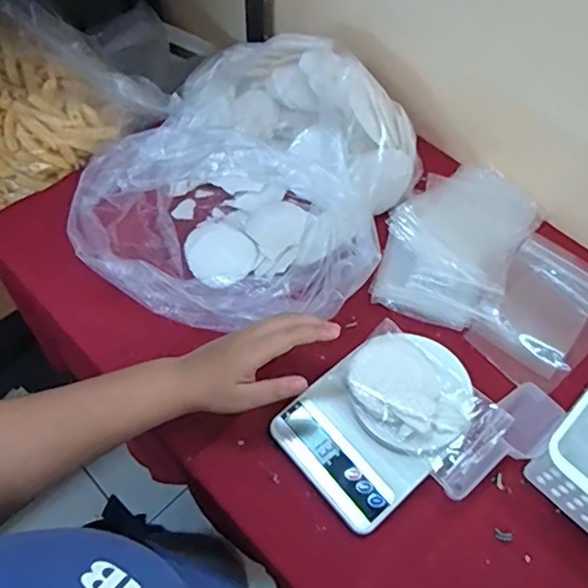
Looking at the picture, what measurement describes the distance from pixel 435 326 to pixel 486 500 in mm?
177

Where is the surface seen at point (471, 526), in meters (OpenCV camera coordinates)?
(0.157, 0.206, 0.506)

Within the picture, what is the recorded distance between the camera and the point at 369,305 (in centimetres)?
61.0

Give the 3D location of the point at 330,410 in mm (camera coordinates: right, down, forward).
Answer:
(34, 109, 534)

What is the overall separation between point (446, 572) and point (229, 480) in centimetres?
20.3

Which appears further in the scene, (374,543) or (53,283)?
(53,283)

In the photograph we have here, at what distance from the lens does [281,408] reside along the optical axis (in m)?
0.539

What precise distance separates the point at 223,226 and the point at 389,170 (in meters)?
0.198

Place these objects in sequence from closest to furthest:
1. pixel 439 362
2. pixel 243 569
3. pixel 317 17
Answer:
pixel 439 362 < pixel 243 569 < pixel 317 17

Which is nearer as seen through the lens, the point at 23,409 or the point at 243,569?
the point at 23,409

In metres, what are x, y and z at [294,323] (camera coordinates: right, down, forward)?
(0.000, 0.026, 0.488)

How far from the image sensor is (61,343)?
0.750 meters

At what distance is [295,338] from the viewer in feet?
1.544

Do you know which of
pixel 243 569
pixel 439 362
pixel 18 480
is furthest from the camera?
pixel 243 569

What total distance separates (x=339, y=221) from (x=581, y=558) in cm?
38.1

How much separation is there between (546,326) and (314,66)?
1.254 feet

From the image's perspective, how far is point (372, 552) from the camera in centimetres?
49.1

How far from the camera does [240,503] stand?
511 mm

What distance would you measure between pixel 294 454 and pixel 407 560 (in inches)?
5.17

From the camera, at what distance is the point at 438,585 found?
1.583ft

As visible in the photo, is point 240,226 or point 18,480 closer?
point 18,480

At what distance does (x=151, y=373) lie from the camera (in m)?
0.471

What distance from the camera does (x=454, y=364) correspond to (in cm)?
54.9
